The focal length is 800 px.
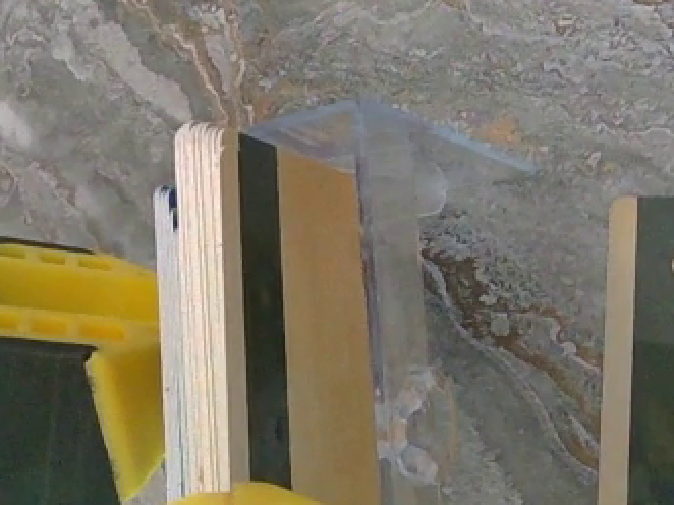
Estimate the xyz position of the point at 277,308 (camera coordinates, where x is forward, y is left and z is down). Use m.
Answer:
(0.112, 0.009, 0.008)

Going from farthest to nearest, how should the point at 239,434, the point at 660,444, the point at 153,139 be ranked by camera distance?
the point at 153,139, the point at 660,444, the point at 239,434

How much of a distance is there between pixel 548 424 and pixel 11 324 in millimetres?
130

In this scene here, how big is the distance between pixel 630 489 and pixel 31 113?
9.40 inches

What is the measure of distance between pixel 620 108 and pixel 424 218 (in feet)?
0.180

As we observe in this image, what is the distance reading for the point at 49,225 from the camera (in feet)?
0.955

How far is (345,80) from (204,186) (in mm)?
137

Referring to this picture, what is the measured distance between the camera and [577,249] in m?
0.201

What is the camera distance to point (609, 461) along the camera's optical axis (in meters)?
0.196

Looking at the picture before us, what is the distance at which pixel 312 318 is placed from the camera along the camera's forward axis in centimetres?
12.0

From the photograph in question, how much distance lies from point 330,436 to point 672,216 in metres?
0.109

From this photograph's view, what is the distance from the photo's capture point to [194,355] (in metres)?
0.103

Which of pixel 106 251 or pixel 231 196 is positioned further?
pixel 106 251

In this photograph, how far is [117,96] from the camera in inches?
10.86

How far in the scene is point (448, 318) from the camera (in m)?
0.216

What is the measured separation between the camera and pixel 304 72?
23.9 cm

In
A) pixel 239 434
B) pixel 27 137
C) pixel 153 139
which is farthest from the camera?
pixel 27 137

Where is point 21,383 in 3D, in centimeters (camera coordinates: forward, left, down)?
(15.7, 6.5, 2.7)

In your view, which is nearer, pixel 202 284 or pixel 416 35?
pixel 202 284

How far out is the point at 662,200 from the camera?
0.192 m

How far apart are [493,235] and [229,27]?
109mm

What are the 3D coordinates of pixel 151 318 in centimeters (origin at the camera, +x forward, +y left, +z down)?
(22.2, 5.3, 1.9)

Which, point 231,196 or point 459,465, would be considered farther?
point 459,465
